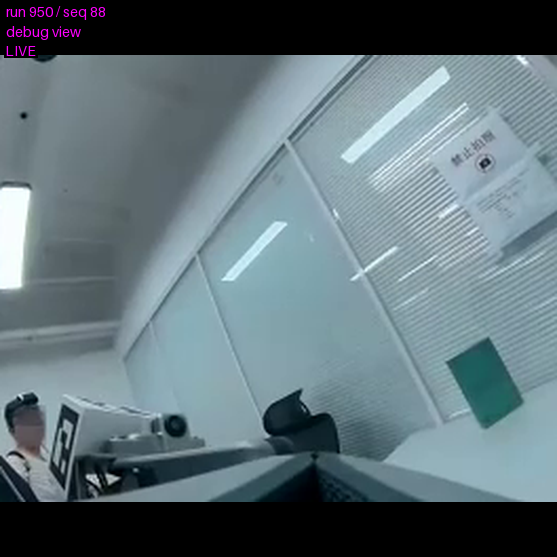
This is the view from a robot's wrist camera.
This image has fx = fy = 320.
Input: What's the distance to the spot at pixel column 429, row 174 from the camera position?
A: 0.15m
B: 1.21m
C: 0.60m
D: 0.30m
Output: B
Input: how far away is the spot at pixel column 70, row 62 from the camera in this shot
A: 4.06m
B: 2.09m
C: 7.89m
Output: B
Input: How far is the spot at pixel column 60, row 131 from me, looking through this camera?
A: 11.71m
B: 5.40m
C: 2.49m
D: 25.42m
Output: C
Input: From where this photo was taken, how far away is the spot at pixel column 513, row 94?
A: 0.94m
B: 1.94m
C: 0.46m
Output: A
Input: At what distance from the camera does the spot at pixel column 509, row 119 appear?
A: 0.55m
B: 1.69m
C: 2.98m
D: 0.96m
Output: D
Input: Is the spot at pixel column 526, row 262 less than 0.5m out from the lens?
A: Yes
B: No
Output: B
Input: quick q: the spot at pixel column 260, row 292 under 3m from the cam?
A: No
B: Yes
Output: B
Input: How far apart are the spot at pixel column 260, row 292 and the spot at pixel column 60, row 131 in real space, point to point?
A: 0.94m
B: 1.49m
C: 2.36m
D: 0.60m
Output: C
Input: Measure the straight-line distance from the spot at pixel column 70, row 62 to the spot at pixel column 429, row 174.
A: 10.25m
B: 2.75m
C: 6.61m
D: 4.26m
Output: B
